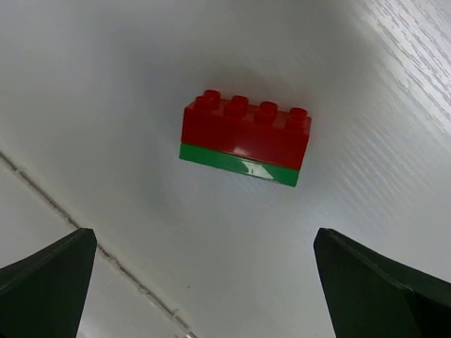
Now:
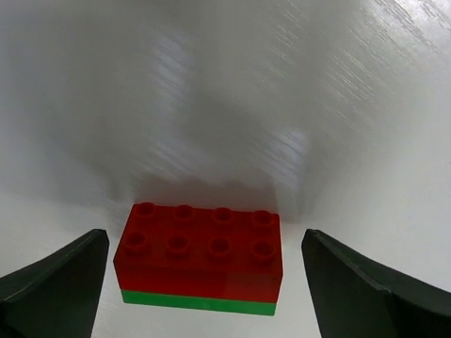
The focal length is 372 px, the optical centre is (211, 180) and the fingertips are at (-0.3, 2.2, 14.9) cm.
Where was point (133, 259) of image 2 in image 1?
[197, 109]
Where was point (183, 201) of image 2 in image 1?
[240, 92]
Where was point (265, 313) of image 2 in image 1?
[288, 183]
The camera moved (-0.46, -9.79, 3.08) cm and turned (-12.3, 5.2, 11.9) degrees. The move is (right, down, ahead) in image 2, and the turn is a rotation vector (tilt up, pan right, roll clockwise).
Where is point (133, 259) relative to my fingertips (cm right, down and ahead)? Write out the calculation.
In image 1: (197, 109)
Lens distortion: small
Corrected for the turn = (197, 109) rotated by (12.3, -5.2, -11.9) degrees = (137, 29)
Disparity in y = 29 - 259 = -230 px
Pixels from centre = 29 - 180 = -151 px
Depth = (focal length × move down - pixels from centre × move ahead) / disparity = (372 × (-9.79) - (-151) × 3.08) / (-230) = (-3641.88 - (-465.08)) / (-230) = -3176.8 / (-230) = 13.8 cm
Right of the camera = (x - centre x) × depth / focal length = (133 - 211) × 13.8 / 372 = -2.9 cm
Down from the camera = (y - centre y) × depth / focal length = (259 - 180) × 13.8 / 372 = 2.9 cm
From the fingertips = (right, down, depth) - fingertips = (-2.9, 2.9, 13.8) - (-0.3, 2.2, 14.9) = (-2.6, 0.7, -1.1) cm
Would closing now pinch that exact spot? maybe
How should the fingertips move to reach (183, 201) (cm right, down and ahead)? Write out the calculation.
In image 1: (240, 92)
Lens distortion: small
Corrected for the turn = (240, 92) rotated by (12.3, -5.2, -11.9) degrees = (178, 1)
Disparity in y = 1 - 201 = -200 px
Pixels from centre = 1 - 180 = -179 px
Depth = (focal length × move down - pixels from centre × move ahead) / disparity = (372 × (-9.79) - (-179) × 3.08) / (-200) = (-3641.88 - (-551.32)) / (-200) = -3090.56 / (-200) = 15.5 cm
Right of the camera = (x - centre x) × depth / focal length = (183 - 211) × 15.5 / 372 = -1.2 cm
Down from the camera = (y - centre y) × depth / focal length = (201 - 180) × 15.5 / 372 = 0.9 cm
From the fingertips = (right, down, depth) - fingertips = (-1.2, 0.9, 15.5) - (-0.3, 2.2, 14.9) = (-0.9, -1.3, 0.6) cm
Would closing now pinch that exact spot? maybe
